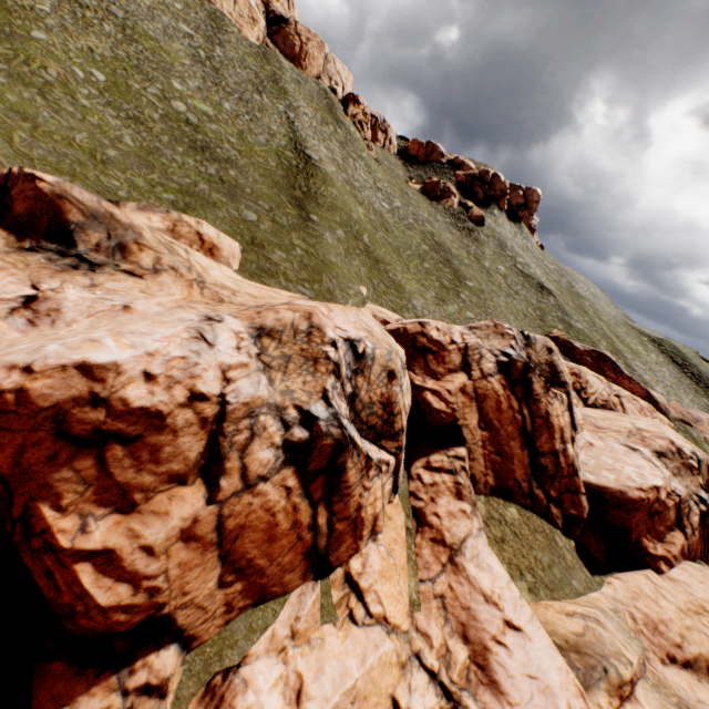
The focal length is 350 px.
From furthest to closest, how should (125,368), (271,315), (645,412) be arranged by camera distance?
(645,412) > (271,315) > (125,368)

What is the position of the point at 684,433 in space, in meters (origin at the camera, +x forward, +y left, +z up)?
(43.38, -40.33, -9.69)

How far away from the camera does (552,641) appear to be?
49.0 feet

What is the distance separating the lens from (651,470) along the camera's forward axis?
78.7 ft

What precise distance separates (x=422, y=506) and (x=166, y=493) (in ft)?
40.4

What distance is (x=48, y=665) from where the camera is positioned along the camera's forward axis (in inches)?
339

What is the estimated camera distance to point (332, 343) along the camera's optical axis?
13.4 m

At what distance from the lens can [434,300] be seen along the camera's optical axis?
1405 inches

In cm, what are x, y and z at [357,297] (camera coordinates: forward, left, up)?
(2806, -22, 452)

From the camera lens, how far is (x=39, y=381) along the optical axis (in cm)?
762

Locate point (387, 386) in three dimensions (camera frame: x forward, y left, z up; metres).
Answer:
(15.38, -1.42, -1.37)

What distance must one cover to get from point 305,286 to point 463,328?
11794 mm

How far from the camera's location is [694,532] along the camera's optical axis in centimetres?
2384

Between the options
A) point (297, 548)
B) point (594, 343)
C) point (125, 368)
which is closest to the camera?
point (125, 368)

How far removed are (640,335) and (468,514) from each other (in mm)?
74049

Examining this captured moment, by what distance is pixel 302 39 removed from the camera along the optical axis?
5350 cm

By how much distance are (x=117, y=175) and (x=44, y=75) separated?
8490mm

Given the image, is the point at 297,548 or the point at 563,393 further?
the point at 563,393

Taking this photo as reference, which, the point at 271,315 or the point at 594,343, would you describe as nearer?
the point at 271,315

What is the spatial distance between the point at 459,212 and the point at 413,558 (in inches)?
2193

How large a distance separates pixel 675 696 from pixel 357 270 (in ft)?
101

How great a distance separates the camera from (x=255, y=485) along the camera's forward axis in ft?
34.0

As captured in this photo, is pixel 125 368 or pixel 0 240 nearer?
pixel 125 368
